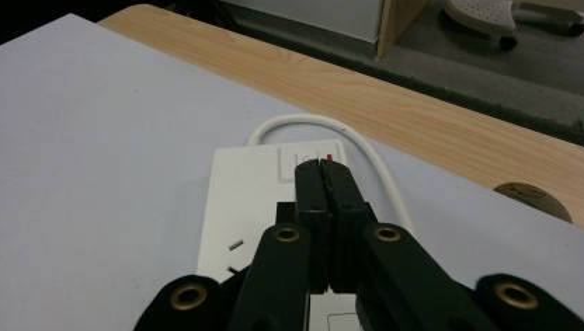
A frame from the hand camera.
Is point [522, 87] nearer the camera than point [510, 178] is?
no
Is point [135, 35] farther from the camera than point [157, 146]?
yes
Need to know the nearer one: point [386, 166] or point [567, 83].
point [386, 166]
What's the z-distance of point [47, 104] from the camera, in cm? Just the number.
28.7
